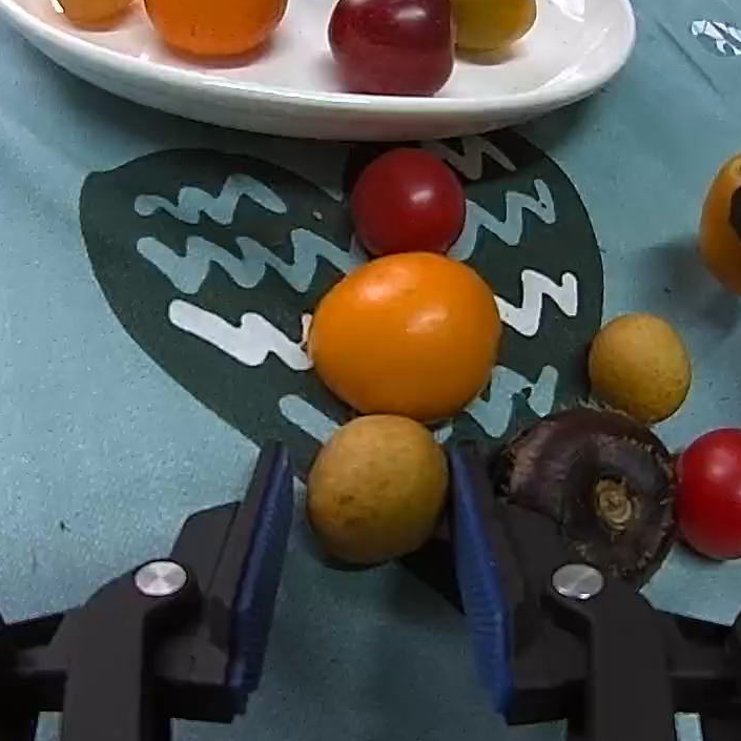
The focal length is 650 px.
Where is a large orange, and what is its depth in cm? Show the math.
Pixel: (404, 335)
Edges: (312, 323), (497, 344)
Apparent size = √((497 − 312)² + (344 − 323)²) = 186 px
True size ≈ 3.8 cm
Depth = focal length × true size / apparent size = 650 × 3.8 / 186 = 13.3 cm
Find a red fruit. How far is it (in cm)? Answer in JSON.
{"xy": [731, 473], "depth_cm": 12.0}
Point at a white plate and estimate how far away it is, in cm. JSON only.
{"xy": [274, 94], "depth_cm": 14.3}
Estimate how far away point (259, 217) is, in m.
0.170
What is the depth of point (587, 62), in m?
0.210
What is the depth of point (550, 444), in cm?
12.1
